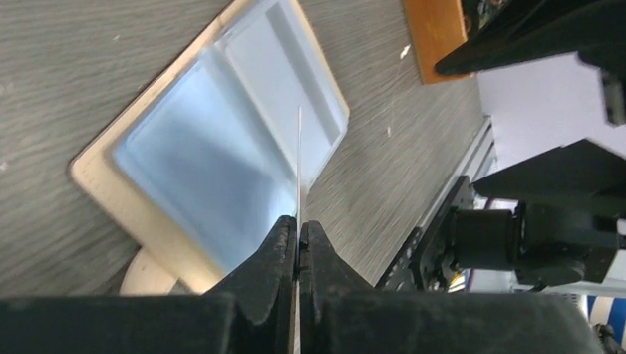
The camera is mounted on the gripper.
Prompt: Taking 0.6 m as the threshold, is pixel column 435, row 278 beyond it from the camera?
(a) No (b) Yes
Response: a

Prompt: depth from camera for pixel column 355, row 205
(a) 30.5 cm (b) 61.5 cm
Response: a

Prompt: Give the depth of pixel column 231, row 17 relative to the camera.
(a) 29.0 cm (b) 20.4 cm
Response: b

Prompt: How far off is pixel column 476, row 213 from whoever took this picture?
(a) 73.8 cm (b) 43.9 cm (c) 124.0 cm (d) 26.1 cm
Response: b

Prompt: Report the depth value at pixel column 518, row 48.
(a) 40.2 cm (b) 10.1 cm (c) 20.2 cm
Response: c

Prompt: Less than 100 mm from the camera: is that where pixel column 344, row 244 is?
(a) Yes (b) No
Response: b

